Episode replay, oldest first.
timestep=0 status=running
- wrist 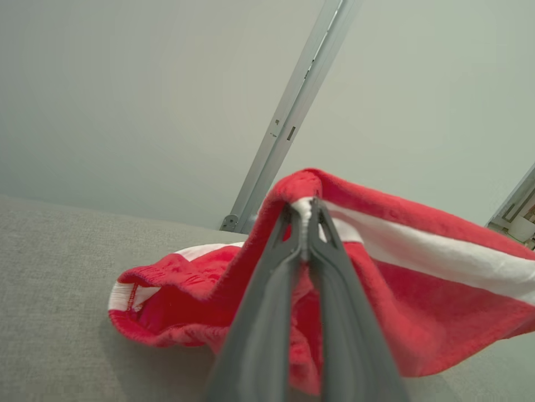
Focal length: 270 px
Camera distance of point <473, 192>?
~97.8 cm
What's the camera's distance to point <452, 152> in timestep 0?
~84.0 cm
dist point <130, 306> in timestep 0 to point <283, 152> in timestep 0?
~52.2 cm
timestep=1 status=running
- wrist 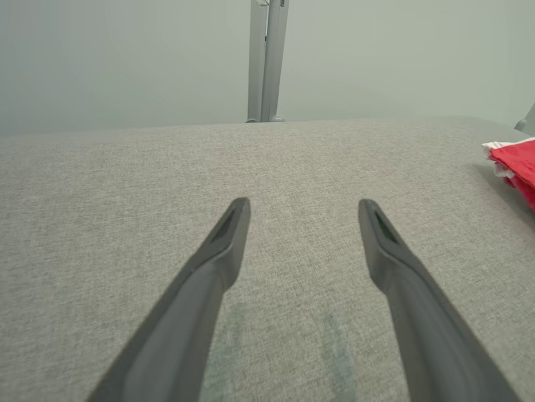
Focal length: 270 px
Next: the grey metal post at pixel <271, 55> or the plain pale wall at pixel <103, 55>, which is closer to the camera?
the plain pale wall
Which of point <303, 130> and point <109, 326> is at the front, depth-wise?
point <109, 326>
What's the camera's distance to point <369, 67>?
~64.1 cm
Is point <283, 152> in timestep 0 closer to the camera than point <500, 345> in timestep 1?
no
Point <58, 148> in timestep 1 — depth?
~25.5 cm
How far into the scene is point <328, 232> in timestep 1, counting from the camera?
~18.6 cm
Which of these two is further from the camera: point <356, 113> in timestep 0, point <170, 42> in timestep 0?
point <356, 113> in timestep 0
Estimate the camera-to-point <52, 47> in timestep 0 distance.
~44.9 cm
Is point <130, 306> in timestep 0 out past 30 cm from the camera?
no
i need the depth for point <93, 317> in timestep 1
~13.4 cm
